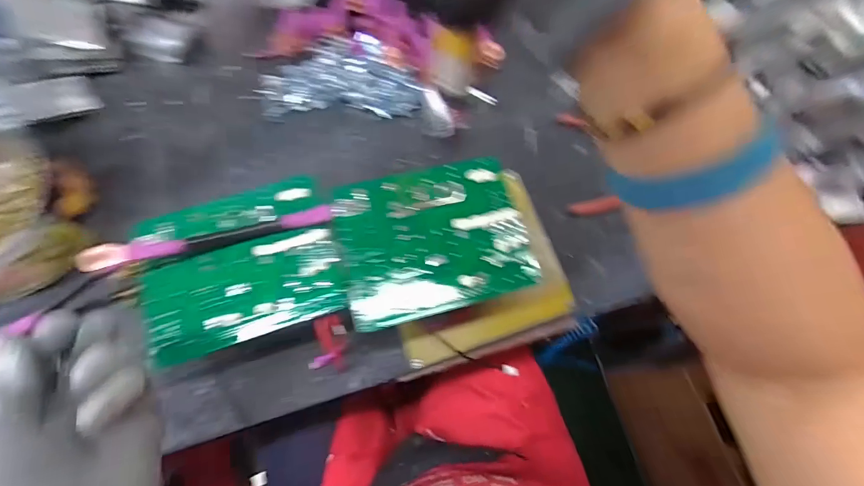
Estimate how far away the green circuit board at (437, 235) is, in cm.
31.9
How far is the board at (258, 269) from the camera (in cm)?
31.3
